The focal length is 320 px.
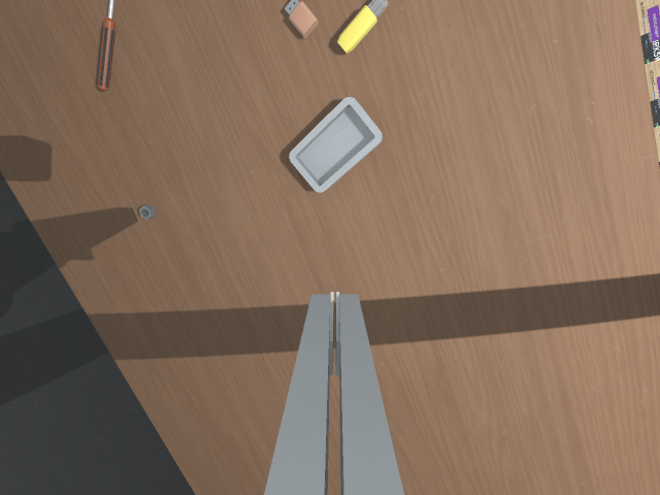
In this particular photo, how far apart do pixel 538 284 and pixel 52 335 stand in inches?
26.56

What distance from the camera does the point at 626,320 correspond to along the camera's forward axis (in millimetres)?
330

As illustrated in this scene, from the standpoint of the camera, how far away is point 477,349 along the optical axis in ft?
1.232

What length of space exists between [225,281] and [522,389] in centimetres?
39.3

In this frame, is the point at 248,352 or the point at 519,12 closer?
the point at 519,12

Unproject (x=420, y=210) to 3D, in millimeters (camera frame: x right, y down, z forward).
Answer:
(97, -39, 342)

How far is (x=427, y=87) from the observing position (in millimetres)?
305

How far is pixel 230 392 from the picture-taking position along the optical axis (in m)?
0.484

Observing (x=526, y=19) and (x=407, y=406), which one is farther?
(x=407, y=406)

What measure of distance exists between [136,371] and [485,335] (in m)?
0.526

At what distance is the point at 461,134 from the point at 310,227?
186 millimetres

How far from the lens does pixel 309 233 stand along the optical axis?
377 millimetres

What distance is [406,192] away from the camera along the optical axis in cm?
33.9

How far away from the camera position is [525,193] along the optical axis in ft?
1.033

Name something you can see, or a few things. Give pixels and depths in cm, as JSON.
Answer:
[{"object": "plug", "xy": [361, 25], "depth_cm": 29.0}, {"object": "tray", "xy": [335, 144], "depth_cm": 33.7}, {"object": "nut", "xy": [144, 212], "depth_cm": 41.5}, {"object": "screwdriver", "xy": [106, 50], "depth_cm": 35.3}]

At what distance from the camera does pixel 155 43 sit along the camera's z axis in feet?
1.145

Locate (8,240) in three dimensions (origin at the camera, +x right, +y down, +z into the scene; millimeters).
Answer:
(-479, -10, 472)
